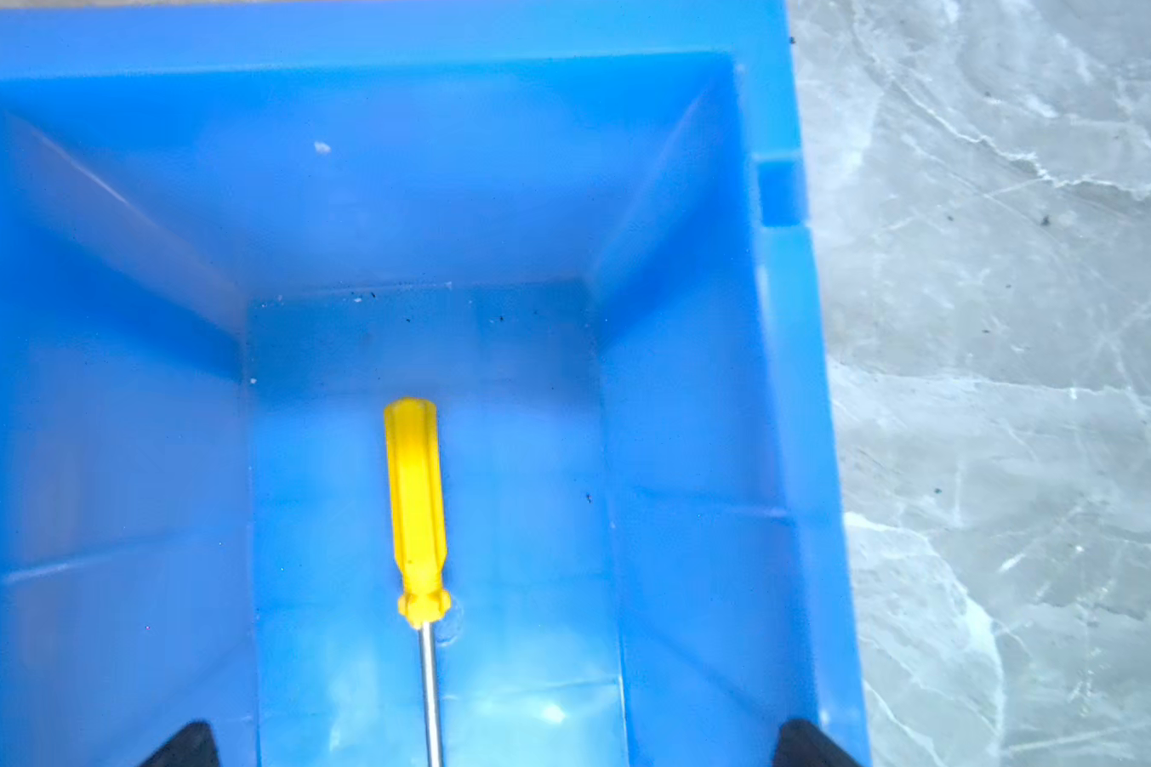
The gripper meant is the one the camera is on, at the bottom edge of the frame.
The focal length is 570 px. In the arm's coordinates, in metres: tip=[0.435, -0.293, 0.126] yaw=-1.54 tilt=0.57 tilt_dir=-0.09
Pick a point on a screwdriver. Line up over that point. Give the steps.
Screwdriver: pixel (408, 418)
Where the gripper would land: (474, 614)
Error right in the image ≈ -0.023 m
Error up in the image ≈ 0.064 m
Image right, in the arm's axes = (cos(yaw), sin(yaw)) = (cos(-1.54), sin(-1.54)) = (0.031, -1.000)
Image up, in the arm's axes = (-sin(yaw), cos(yaw)) = (1.000, 0.031)
Move = error right × image right + error up × image up = -0.023 × (0.031, -1.000) + 0.064 × (1.000, 0.031) = (0.063, 0.025) m
Goal = tip + move = (0.435, -0.293) + (0.063, 0.025) = (0.498, -0.268) m
Distance to move = √(0.063² + 0.025²) = 0.068 m
Already lined up (within 0.02 m)? 0.068 ≥ 0.02, so no
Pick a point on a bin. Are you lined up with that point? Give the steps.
Bin: pixel (379, 188)
Where the gripper would land: (474, 614)
Error right in the image ≈ -0.027 m
Error up in the image ≈ 0.112 m
Image right, in the arm's axes = (cos(yaw), sin(yaw)) = (cos(-1.54), sin(-1.54)) = (0.031, -1.000)
Image up, in the arm's axes = (-sin(yaw), cos(yaw)) = (1.000, 0.031)
Move = error right × image right + error up × image up = -0.027 × (0.031, -1.000) + 0.112 × (1.000, 0.031) = (0.111, 0.030) m
Goal = tip + move = (0.435, -0.293) + (0.111, 0.030) = (0.546, -0.263) m
Distance to move = √(0.111² + 0.030²) = 0.115 m
Lined up (within 0.02 m)? 0.115 ≥ 0.02, so no
